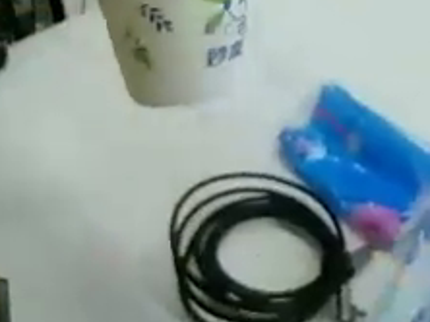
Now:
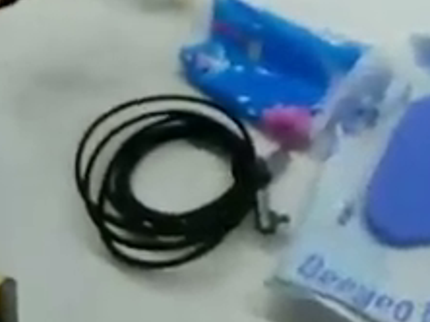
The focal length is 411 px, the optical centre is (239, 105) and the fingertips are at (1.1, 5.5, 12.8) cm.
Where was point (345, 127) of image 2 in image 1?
[427, 234]
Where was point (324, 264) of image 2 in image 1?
out of view
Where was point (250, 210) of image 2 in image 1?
[331, 299]
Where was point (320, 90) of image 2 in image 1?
[410, 196]
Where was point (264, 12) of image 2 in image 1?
[366, 107]
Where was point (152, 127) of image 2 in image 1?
[247, 201]
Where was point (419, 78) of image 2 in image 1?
out of view
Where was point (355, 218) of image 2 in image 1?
out of view
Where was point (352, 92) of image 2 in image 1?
out of view
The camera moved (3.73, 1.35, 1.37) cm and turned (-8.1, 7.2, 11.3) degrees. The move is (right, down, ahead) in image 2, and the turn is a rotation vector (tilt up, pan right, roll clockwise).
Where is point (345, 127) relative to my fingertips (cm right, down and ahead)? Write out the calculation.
Match in image 1: (427, 234)
Lens distortion: too large to triangulate
Estimated depth ≈ 24.7 cm
Right of the camera ≈ 6.6 cm
Down from the camera ≈ 1.3 cm
From the fingertips = (right, down, depth) - fingertips = (6.6, 1.3, 24.7) - (1.1, 5.5, 12.8) = (5.5, -4.2, 11.9) cm
Between the fingers? no
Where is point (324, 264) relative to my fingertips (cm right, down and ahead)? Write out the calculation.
Match in image 1: out of view, so can't triangulate
Estimated depth ≈ 17.7 cm
Right of the camera ≈ 3.9 cm
Down from the camera ≈ 7.4 cm
From the fingertips = (right, down, depth) - fingertips = (3.9, 7.4, 17.7) - (1.1, 5.5, 12.8) = (2.8, 1.9, 4.9) cm
Between the fingers? no
